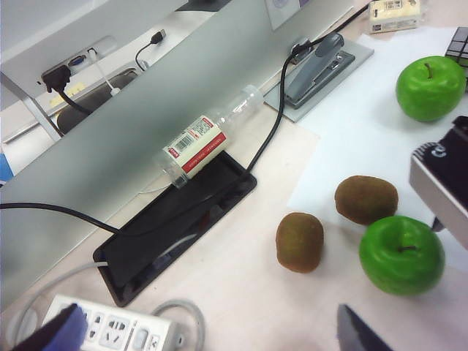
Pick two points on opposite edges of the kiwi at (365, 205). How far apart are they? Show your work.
Actual size ~ 5.8 cm
Edges: (362, 224), (370, 176)
Apparent size = sqrt((370 - 362)**2 + (224 - 176)**2) = 49 px
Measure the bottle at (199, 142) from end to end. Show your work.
Actual size ~ 19.8 cm
Edges: (166, 173), (257, 90)
Apparent size = sqrt((257 - 166)**2 + (173 - 90)**2) = 123 px
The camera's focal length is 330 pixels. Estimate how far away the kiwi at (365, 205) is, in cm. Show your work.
Depth = focal length * actual size / apparent size = 330 * 5.8 / 49 = 39.1 cm
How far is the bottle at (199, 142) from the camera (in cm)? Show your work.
Depth = focal length * actual size / apparent size = 330 * 19.8 / 123 = 53.1 cm
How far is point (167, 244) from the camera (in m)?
0.481
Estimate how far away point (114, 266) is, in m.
0.489
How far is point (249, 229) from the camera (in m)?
0.464
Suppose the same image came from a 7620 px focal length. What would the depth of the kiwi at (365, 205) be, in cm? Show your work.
Depth = focal length * actual size / apparent size = 7620 * 5.8 / 49 = 902.0 cm
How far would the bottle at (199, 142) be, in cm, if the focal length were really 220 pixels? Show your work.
Depth = focal length * actual size / apparent size = 220 * 19.8 / 123 = 35.4 cm
